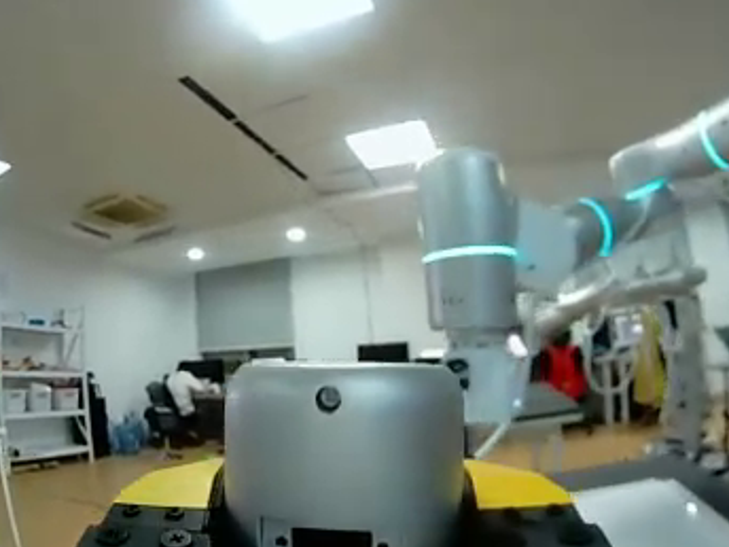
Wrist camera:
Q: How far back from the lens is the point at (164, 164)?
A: I'd estimate 3.27 m.
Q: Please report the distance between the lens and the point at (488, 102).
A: Around 2.91 m.
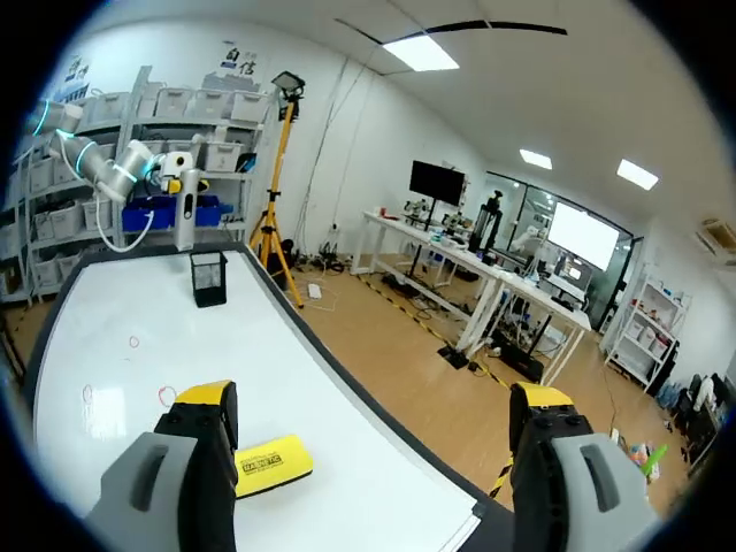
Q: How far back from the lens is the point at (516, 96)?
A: I'd estimate 1.86 m.
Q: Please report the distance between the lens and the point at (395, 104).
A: Around 2.75 m.
